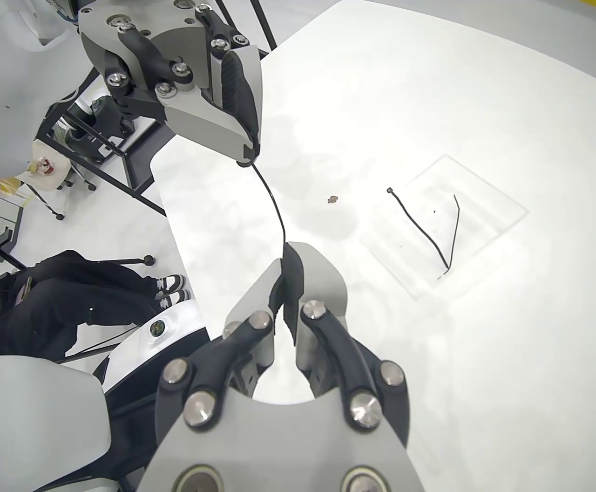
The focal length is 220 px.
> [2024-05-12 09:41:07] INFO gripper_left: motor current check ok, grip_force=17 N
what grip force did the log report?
17 N
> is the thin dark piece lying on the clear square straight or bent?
bent into a v shape
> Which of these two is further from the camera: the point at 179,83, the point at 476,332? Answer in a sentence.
The point at 476,332 is the more distant one.
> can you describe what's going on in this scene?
two grey robot grippers are holding a thin black strand between them over a white table. to the right, a bent dark strand lies on a clear square, and there's a small brown bit on the tabletop. off to the left you can see someone's legs in dark trousers, plus some chairs and black frames on a pale floor.
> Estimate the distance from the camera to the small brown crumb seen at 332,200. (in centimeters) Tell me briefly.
Roughly 30.2 centimetres.
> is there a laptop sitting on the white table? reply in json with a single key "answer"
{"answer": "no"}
